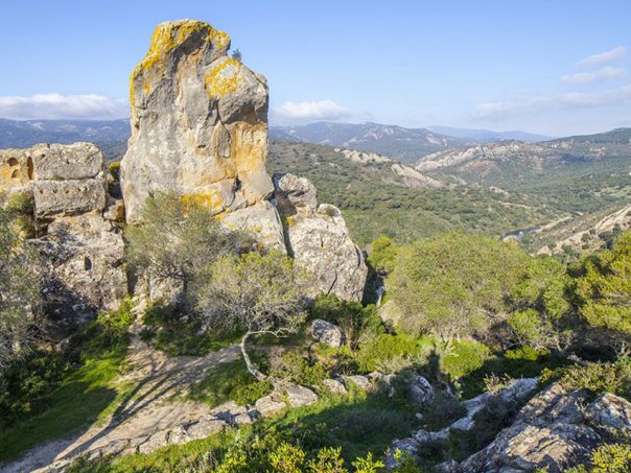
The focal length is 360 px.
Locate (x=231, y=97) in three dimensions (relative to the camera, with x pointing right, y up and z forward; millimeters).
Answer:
(-5564, 9155, 24149)

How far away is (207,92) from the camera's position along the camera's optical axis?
78.4 ft

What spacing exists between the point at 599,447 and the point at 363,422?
7115mm

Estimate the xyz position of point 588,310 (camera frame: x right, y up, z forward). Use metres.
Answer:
(12.78, -3.49, 16.97)

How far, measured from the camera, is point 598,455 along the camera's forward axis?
251 inches

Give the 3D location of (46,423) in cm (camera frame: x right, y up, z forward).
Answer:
(-1022, -711, 1355)

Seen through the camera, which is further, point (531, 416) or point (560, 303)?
point (560, 303)

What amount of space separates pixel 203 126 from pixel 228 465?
22513 mm

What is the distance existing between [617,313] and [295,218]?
62.9ft

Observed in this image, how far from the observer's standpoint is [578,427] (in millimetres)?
8345

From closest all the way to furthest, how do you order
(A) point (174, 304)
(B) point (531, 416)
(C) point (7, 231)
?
1. (B) point (531, 416)
2. (C) point (7, 231)
3. (A) point (174, 304)

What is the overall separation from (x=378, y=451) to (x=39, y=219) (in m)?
23.7

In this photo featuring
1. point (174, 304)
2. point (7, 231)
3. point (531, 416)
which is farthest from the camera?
point (174, 304)

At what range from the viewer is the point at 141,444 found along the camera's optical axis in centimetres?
1151

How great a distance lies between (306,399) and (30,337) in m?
14.2

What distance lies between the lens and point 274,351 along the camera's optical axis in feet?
60.7

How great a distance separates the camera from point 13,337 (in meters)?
15.7

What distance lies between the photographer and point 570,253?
74.4m

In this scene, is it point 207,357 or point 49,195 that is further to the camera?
point 49,195

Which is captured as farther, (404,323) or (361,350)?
(404,323)

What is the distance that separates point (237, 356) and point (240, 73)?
712 inches

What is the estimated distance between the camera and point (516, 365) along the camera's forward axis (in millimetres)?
19723

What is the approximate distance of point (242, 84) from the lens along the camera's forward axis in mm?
24284
